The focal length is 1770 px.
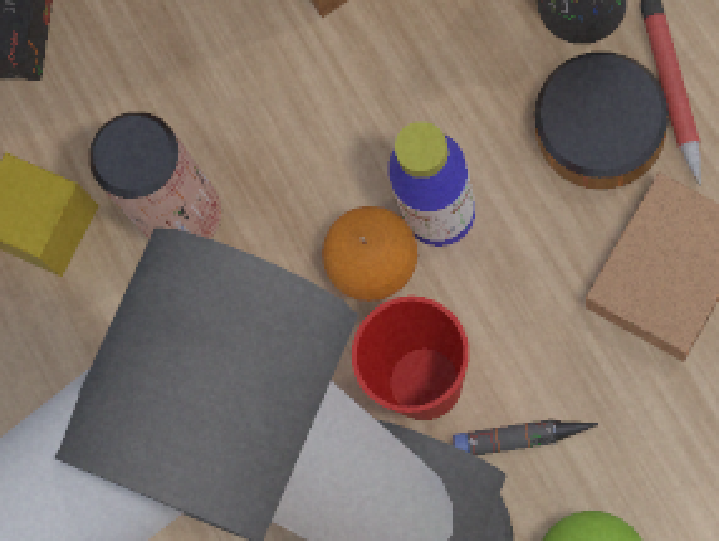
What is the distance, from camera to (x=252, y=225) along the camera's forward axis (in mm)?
1157

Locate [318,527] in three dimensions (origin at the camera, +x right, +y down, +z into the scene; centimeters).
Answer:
(-1.8, 11.2, 77.9)

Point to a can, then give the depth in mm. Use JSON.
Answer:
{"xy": [154, 177], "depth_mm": 1030}

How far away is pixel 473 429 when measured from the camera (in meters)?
1.11

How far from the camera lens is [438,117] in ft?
3.80

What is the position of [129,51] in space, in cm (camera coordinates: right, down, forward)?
(-15.4, -14.7, 119.7)

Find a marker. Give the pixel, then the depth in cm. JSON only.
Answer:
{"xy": [672, 81], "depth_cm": 112.9}

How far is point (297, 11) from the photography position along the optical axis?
118.9 cm

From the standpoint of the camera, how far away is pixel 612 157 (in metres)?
1.10

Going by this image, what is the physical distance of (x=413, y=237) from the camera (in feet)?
3.63

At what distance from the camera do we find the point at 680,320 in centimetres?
107.6

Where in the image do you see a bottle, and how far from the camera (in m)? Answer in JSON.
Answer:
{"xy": [431, 184], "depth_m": 1.030}

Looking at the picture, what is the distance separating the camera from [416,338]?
1.10 m

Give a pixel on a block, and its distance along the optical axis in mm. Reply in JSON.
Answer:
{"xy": [33, 215], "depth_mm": 1120}
